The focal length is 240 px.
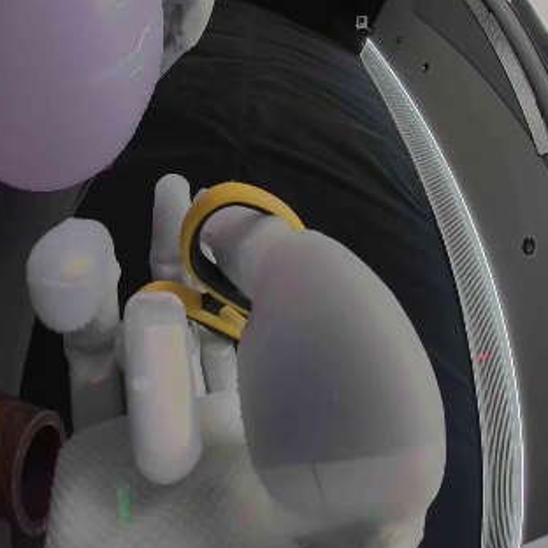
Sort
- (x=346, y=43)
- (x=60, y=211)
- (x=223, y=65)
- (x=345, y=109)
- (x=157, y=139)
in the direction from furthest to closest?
(x=346, y=43) → (x=345, y=109) → (x=223, y=65) → (x=157, y=139) → (x=60, y=211)

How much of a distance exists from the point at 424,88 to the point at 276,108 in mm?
1339

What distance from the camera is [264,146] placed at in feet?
3.13

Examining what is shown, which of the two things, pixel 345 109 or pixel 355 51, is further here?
pixel 355 51

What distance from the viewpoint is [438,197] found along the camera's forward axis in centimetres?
139.7

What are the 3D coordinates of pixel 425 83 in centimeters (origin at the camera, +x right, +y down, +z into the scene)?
(123.6, -120.0, 145.3)

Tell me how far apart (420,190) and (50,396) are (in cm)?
205.2

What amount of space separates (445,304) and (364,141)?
3.029ft

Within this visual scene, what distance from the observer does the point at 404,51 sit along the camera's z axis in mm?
1629

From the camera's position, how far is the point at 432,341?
1010mm

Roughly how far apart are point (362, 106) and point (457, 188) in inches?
33.42

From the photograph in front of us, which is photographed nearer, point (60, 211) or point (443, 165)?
point (60, 211)

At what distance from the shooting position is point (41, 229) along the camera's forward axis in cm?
19.8

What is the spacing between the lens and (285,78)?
1.29m

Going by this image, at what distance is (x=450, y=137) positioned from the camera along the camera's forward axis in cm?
128.9

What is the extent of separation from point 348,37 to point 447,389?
286.0 centimetres

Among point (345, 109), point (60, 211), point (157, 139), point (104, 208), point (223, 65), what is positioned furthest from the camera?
point (345, 109)

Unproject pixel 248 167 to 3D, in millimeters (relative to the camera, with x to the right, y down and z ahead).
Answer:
(-93, -326, 868)

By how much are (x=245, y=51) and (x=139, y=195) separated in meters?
1.15

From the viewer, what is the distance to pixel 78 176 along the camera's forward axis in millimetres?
125

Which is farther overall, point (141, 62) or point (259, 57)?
point (259, 57)

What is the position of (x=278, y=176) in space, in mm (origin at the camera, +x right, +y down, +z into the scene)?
(21, -312, 920)

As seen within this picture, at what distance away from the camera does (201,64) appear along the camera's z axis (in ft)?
3.41
